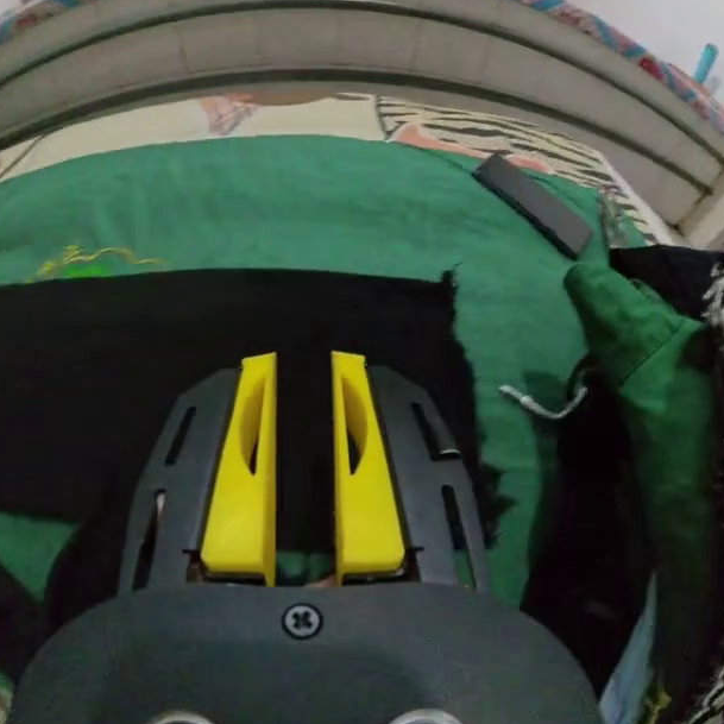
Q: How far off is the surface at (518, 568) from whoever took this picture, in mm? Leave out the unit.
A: 253
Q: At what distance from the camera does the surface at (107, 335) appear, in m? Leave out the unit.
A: 0.284
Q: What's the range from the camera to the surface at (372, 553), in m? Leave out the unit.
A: 0.061
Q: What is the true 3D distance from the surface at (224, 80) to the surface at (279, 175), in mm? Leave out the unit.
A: 803
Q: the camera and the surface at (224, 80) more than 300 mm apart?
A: yes
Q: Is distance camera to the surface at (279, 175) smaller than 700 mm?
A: yes
